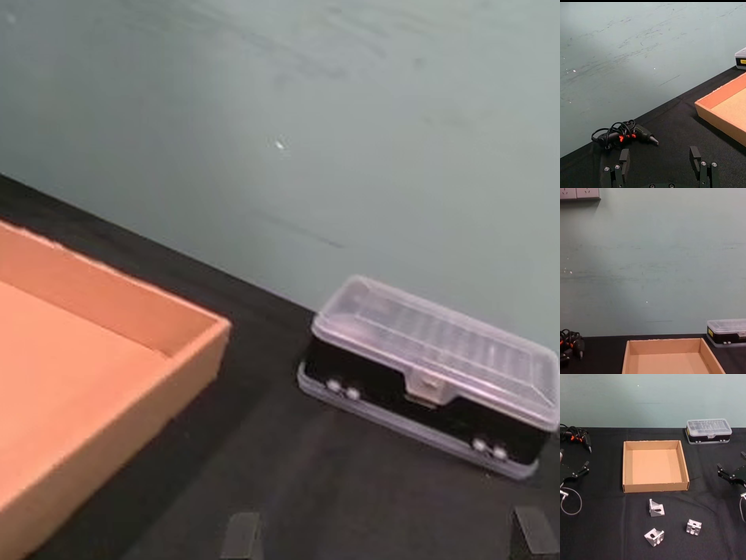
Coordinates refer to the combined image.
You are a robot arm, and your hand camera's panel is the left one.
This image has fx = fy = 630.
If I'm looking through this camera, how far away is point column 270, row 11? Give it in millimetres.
about 698 mm
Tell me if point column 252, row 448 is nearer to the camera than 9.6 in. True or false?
false
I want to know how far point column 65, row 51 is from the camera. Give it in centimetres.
about 82.6 cm
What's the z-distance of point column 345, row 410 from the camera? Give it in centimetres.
about 38.0 cm
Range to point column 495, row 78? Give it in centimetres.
about 61.8 cm
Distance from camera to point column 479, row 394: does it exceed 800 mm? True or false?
false
